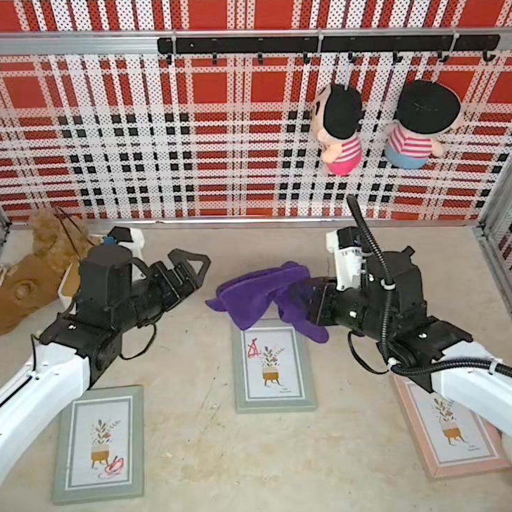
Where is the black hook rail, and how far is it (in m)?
(490, 43), 0.903 m
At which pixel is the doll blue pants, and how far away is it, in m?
(424, 110), 0.941 m
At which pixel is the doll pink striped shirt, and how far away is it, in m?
(335, 115), 0.968 m
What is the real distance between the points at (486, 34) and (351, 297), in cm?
54.6
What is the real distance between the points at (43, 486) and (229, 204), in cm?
73.7
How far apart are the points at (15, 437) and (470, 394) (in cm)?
47.1
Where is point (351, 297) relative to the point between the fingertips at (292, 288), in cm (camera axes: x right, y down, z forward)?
7.0, 1.0, -10.6
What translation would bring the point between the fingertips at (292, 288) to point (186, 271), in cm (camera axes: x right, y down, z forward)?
-16.3, -2.7, -10.3
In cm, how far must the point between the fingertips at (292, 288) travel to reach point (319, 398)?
24.2
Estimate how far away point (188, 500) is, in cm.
83.8
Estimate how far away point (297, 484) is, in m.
0.86
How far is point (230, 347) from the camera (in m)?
1.02
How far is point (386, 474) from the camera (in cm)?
86.7
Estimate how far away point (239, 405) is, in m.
0.93
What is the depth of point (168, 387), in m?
0.97
